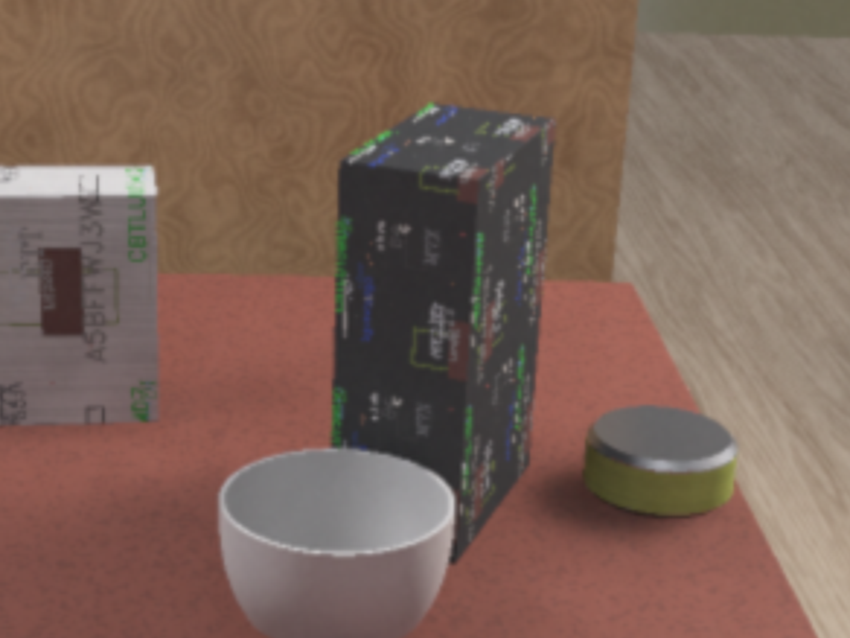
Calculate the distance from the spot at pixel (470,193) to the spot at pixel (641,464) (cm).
20.7 cm.
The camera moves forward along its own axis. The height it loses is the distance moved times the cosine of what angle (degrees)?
70 deg.
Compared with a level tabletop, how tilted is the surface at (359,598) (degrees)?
83 deg.
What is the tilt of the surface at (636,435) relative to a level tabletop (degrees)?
0 deg.
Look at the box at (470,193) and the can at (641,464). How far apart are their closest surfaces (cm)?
3.2 cm.
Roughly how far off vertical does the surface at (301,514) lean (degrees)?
12 deg.
